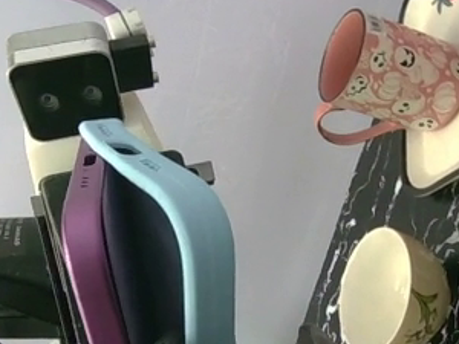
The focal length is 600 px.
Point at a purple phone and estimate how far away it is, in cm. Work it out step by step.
Position in the image: (81, 227)
Edges: (66, 268), (109, 262)
Size in the image = sqrt((109 - 66)^2 + (268 - 262)^2) = 43 px
Real size: about 1.0 cm
Depth = focal length * real size / size in the image = 600 * 1.0 / 43 = 14.0 cm
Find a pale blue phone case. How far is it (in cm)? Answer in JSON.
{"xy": [190, 204], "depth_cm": 12.5}
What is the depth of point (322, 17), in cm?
71.4
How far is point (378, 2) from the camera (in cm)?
72.0
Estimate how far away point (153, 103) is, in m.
0.710
